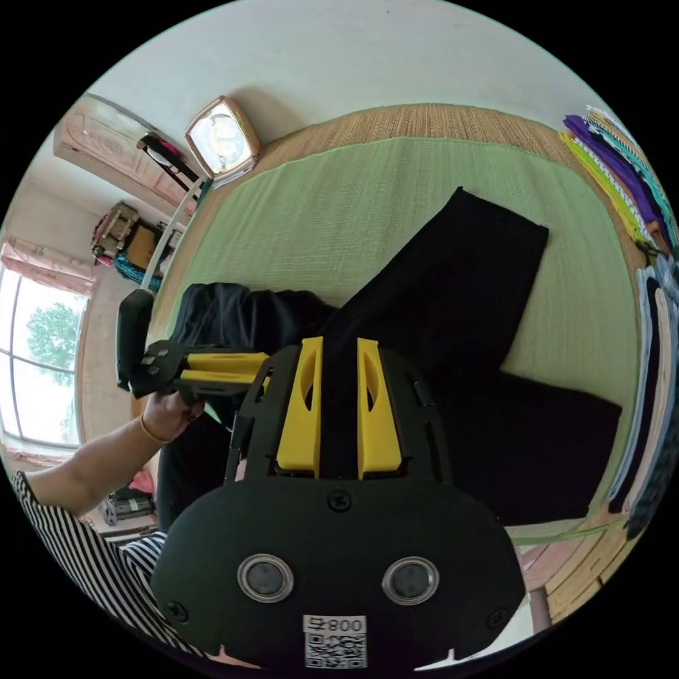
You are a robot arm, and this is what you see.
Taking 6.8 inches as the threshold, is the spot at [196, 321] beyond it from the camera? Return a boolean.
True
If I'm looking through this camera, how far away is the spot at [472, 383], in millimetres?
Around 176 millimetres
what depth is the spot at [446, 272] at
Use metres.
Around 0.211 metres
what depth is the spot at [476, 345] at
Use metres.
Around 0.183 metres
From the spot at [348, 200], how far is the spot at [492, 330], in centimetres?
Around 30.1 centimetres
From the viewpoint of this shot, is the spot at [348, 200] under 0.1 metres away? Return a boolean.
False
